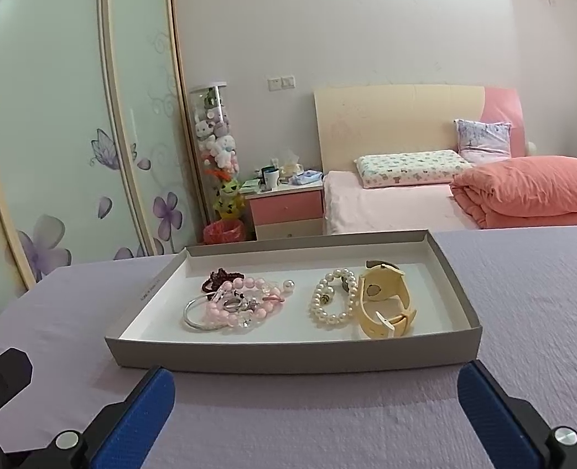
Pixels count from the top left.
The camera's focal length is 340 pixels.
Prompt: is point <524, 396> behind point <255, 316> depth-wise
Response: nope

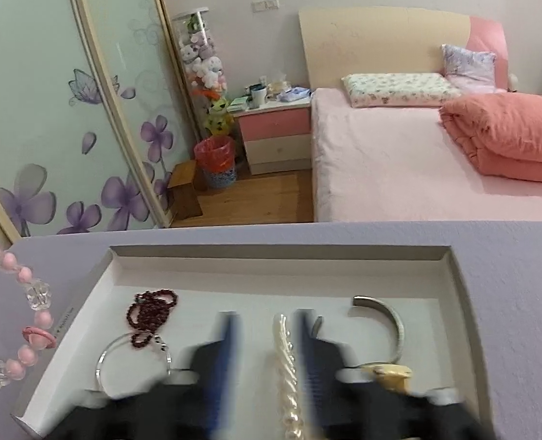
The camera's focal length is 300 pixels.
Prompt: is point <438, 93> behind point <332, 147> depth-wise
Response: yep

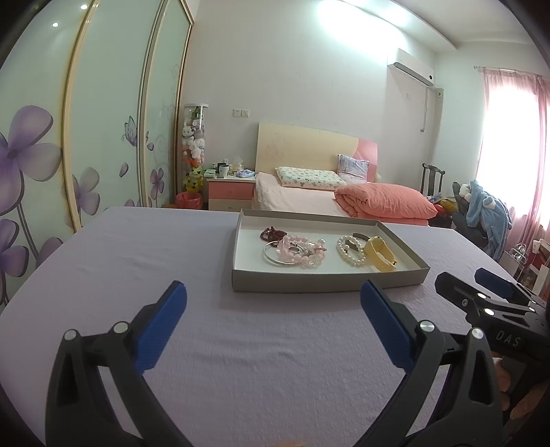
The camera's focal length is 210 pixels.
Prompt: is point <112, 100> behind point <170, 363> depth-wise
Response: yep

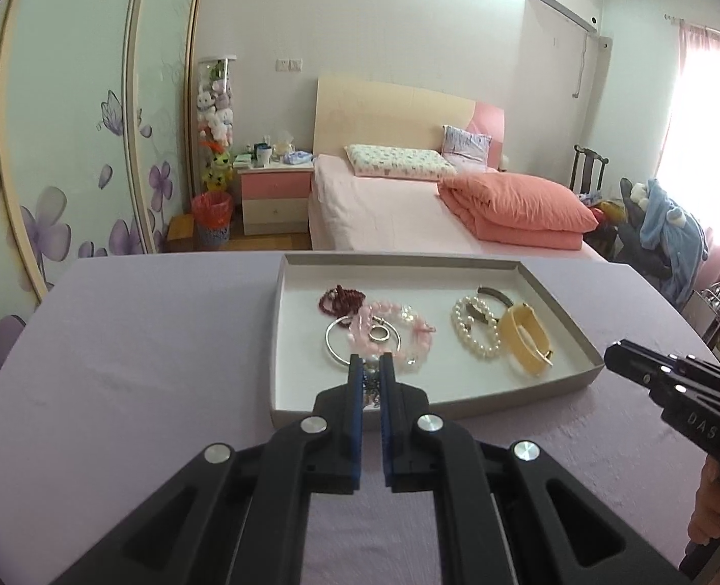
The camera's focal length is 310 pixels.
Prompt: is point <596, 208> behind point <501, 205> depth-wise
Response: yep

